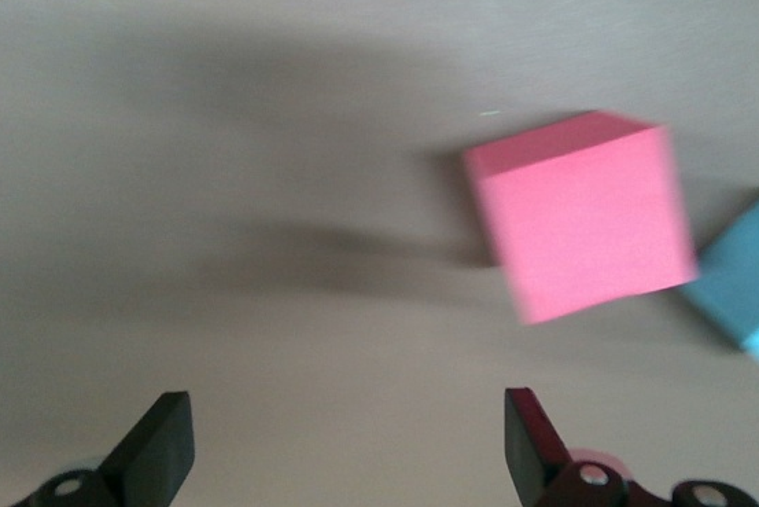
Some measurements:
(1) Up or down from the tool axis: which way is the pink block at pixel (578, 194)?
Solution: Up
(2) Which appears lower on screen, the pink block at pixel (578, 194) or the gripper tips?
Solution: The gripper tips
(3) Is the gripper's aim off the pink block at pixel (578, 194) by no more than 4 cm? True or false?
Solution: False
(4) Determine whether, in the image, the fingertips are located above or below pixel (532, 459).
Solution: Above
